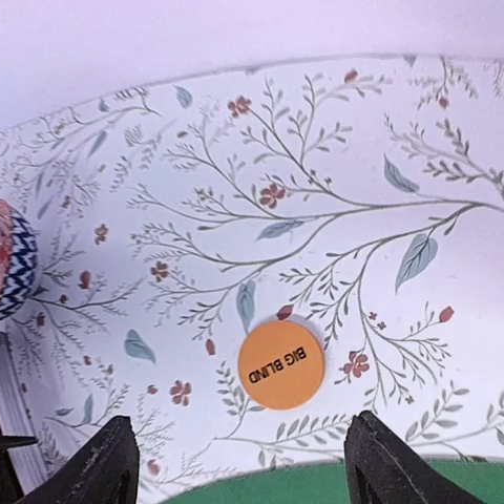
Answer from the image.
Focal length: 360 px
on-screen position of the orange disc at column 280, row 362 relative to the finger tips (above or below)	above
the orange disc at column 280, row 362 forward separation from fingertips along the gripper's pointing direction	8 centimeters
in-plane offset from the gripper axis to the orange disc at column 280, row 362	2 centimeters to the right and 4 centimeters down
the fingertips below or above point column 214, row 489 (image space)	above
